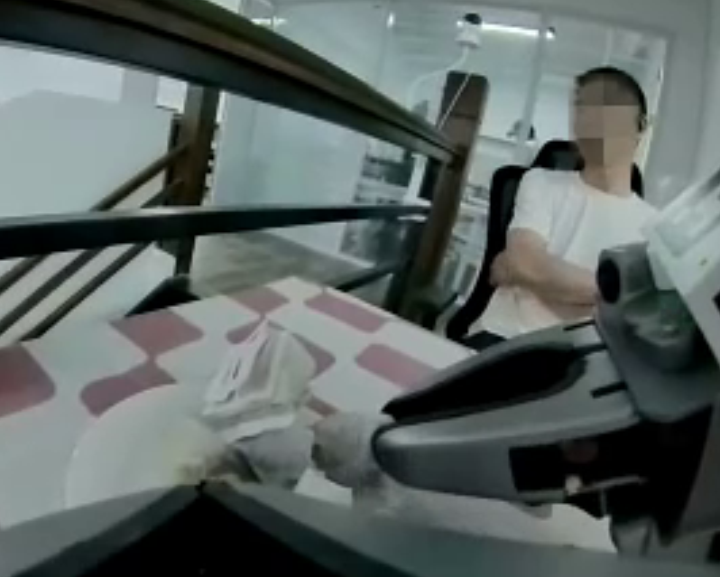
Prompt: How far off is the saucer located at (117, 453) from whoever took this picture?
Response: 155 millimeters

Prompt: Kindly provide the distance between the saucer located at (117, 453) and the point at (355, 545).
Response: 136 millimeters

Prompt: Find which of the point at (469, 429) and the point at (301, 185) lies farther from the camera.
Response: the point at (301, 185)

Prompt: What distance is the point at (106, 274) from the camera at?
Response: 1836 millimeters

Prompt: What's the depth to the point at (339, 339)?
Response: 383 millimeters

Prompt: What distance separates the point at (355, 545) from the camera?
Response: 75 millimeters

